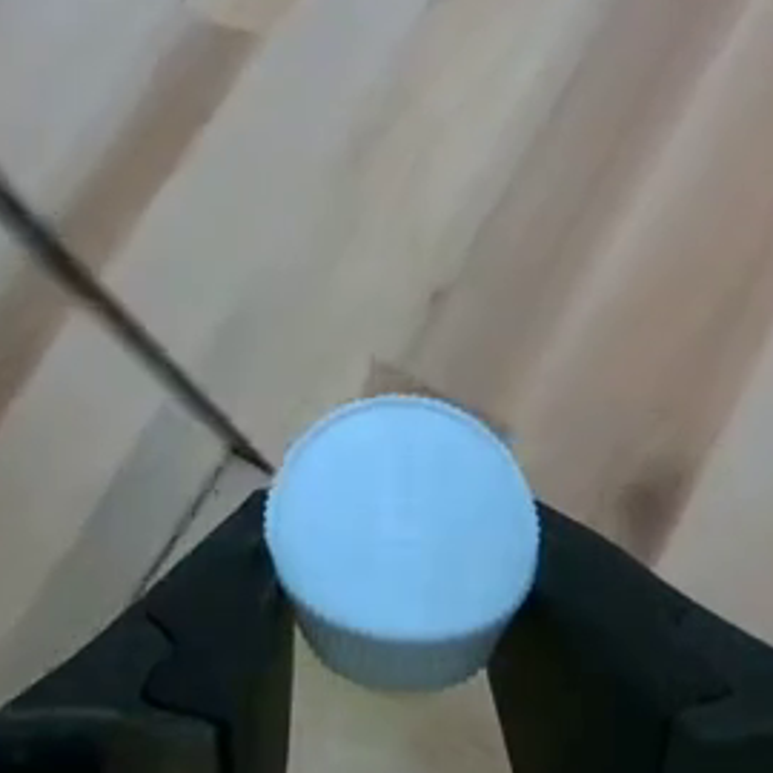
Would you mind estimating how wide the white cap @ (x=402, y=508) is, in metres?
0.025 metres
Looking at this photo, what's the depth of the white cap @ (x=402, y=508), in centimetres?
8.5 centimetres
